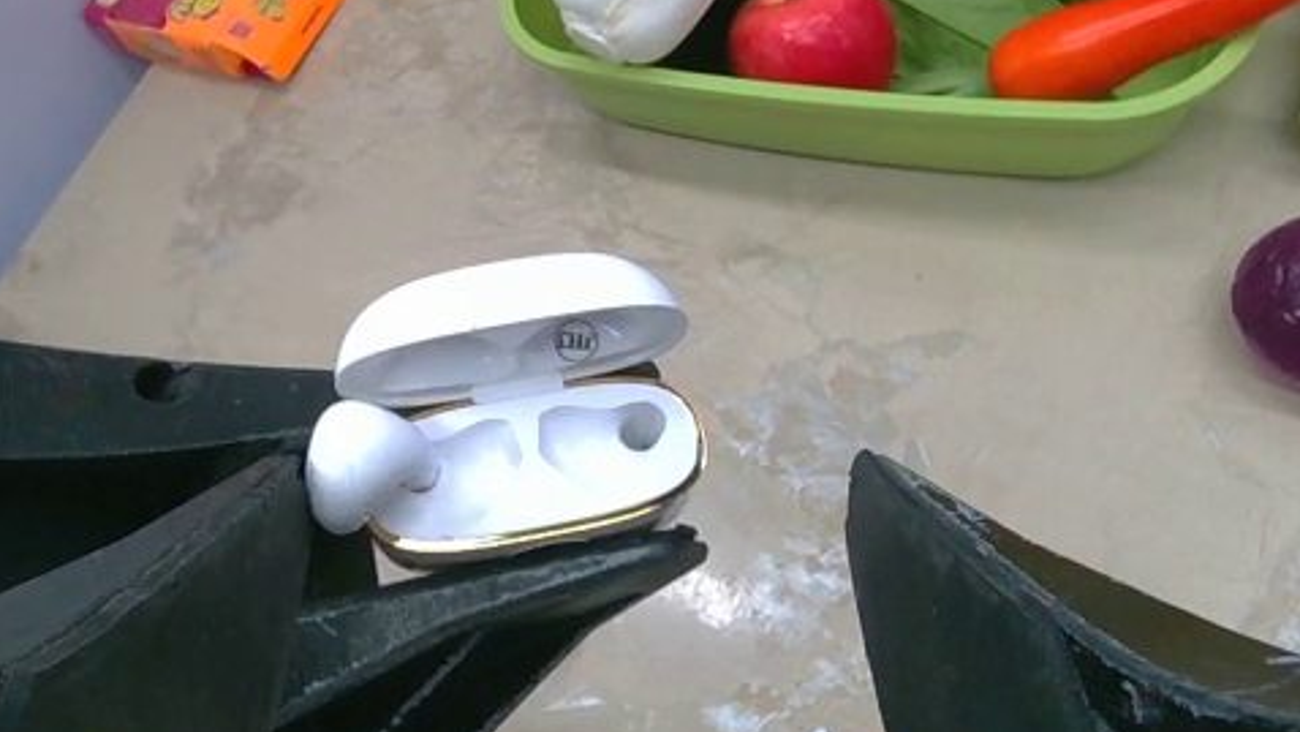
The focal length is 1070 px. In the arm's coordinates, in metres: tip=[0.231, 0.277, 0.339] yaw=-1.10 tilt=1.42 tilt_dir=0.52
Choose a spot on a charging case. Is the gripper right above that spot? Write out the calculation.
Charging case: pixel (499, 360)
Where the gripper would land: (606, 518)
Error right in the image ~ -0.012 m
Error up in the image ~ 0.021 m
Image right, in the arm's axes = (cos(yaw), sin(yaw)) = (cos(-1.10), sin(-1.10)) = (0.454, -0.891)
Image up, in the arm's axes = (-sin(yaw), cos(yaw)) = (0.891, 0.454)
Move = error right * image right + error up * image up = -0.012 * (0.454, -0.891) + 0.021 * (0.891, 0.454) = (0.013, 0.020) m
New position = tip + move = (0.231, 0.277) + (0.013, 0.020) = (0.244, 0.297) m
Distance to move = sqrt(0.013**2 + 0.020**2) = 0.024 m
Lined up (within 0.02 m)? 0.024 >= 0.02, so no
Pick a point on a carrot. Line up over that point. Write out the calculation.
Carrot: pixel (1081, 50)
Where the gripper would land: (606, 518)
Error right in the image ~ 0.141 m
Error up in the image ~ 0.270 m
Image right, in the arm's axes = (cos(yaw), sin(yaw)) = (cos(-1.10), sin(-1.10)) = (0.454, -0.891)
Image up, in the arm's axes = (-sin(yaw), cos(yaw)) = (0.891, 0.454)
Move = error right * image right + error up * image up = 0.141 * (0.454, -0.891) + 0.270 * (0.891, 0.454) = (0.305, -0.003) m
New position = tip + move = (0.231, 0.277) + (0.305, -0.003) = (0.536, 0.274) m
Distance to move = sqrt(0.305**2 + (-0.003)**2) = 0.305 m
Lined up to begin with (within 0.02 m)? 0.305 >= 0.02, so no
